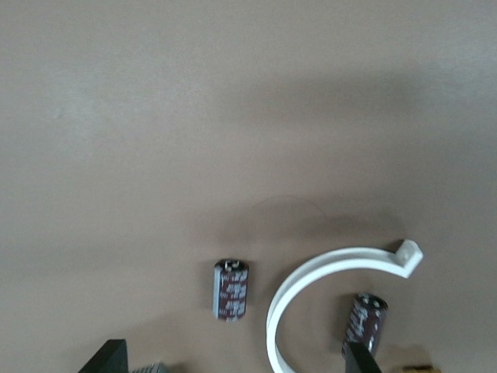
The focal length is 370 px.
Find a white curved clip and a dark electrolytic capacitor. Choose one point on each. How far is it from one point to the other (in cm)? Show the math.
White curved clip: at (400, 264), depth ≈ 31.7 cm
Dark electrolytic capacitor: at (230, 271), depth ≈ 30.9 cm
Difference in the image plane ≈ 14.5 cm
Depth difference = 31.7 - 30.9 = 0.8 cm
Total distance = √(difference in the image plane² + depth difference²) = √(14.5² + 0.8²) = 14.5 cm
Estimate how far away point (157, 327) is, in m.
0.355
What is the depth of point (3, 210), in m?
0.317
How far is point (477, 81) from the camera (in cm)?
29.0
